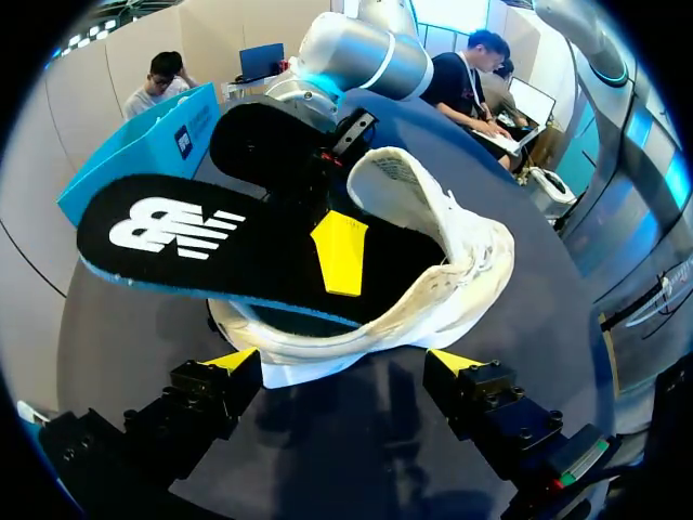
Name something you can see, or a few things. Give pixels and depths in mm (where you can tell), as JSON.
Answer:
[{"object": "insole", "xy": [216, 245], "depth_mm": 79}, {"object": "shoe", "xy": [434, 282]}]

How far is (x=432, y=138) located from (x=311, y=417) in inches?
21.04

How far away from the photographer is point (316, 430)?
0.152 meters

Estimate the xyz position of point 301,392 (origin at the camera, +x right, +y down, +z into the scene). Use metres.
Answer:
(-0.036, 0.107, 0.170)

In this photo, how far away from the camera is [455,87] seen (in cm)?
87.9

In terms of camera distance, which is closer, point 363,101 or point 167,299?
point 167,299

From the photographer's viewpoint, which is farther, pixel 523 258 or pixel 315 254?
pixel 523 258

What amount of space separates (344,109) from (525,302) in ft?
1.881

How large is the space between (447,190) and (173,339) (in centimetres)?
41.8

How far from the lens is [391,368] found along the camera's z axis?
183 mm

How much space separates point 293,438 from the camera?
147 millimetres

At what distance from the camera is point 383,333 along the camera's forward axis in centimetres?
11.2

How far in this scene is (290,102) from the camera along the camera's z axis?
185 millimetres

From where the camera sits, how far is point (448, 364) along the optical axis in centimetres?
8.5

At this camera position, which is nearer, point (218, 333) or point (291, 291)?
point (291, 291)

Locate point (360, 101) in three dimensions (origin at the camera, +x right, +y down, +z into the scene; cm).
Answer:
(4.6, -48.1, 54.7)

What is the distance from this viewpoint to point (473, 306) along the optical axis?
0.161m

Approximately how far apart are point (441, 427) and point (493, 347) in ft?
0.320
